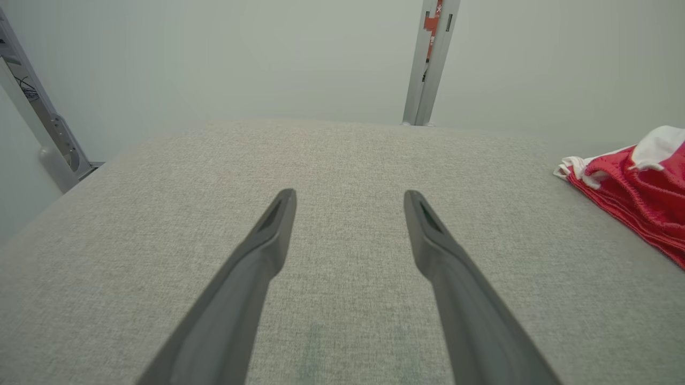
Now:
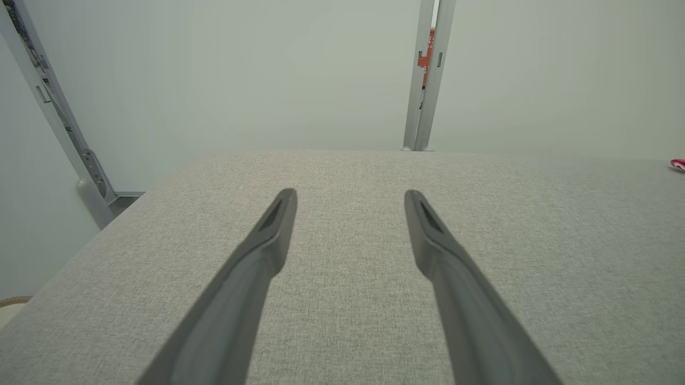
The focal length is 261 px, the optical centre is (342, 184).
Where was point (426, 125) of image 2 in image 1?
[429, 99]
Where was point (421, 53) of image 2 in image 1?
[429, 14]
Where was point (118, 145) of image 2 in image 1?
[88, 111]
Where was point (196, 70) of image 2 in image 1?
[170, 24]
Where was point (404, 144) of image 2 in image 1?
[404, 118]
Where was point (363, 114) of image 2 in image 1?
[360, 83]
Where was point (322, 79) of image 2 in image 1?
[316, 40]
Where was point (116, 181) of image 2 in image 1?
[89, 149]
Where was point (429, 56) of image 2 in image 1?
[437, 17]
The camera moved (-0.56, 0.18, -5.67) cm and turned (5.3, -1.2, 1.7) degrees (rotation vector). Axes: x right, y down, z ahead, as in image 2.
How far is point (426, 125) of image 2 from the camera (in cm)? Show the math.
In image 1: (429, 99)
Lens distortion: small
Corrected for the turn = (429, 99) rotated by (-5.3, 1.2, -1.7) degrees = (431, 122)
Disparity in x = 431 − 426 = 5 px, too small to triangulate
Estimated depth ≈ 75.6 cm
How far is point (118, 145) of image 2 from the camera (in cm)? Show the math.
In image 1: (88, 111)
Lens distortion: too large to triangulate
Estimated depth ≈ 78.5 cm
